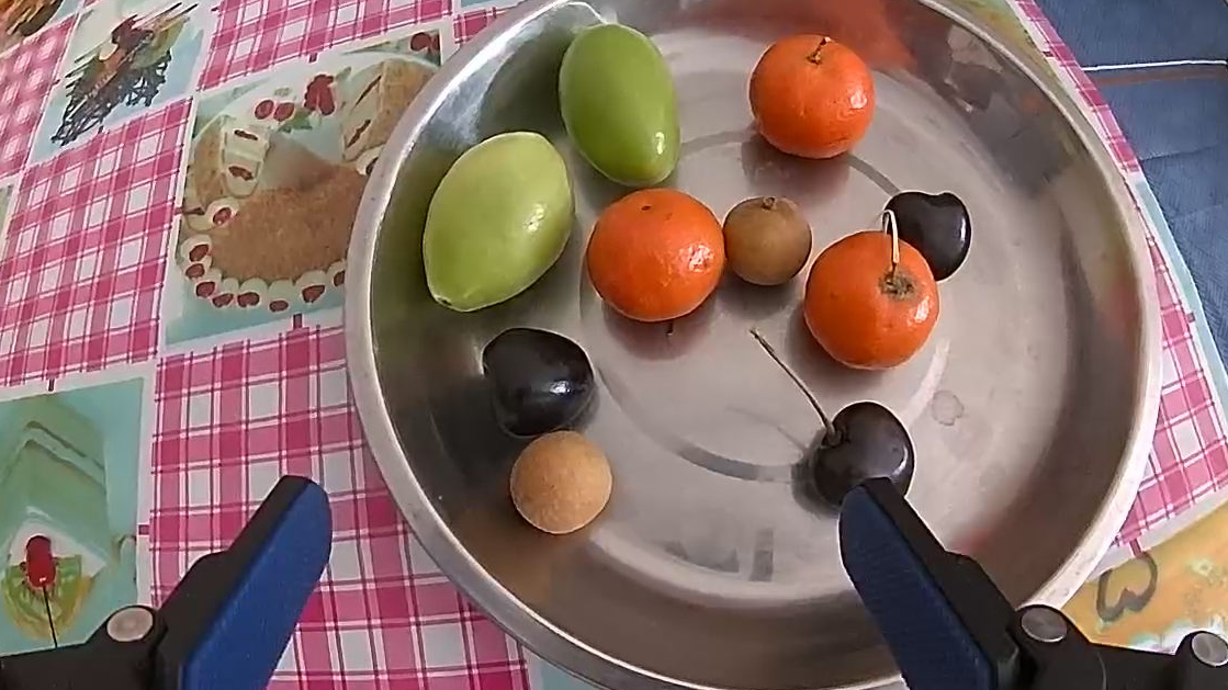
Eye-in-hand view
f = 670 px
**Question:** To slide the dark cherry at pixel 538,375 horizontally in the image until it touches the small brown fruit at pixel 769,241, which way does the dark cherry at pixel 538,375 move, left or right?
**Answer:** right

**Question:** Which side of the dark cherry at pixel 538,375, left or right in the camera view, faces away from the small brown fruit at pixel 769,241?
**Answer:** left

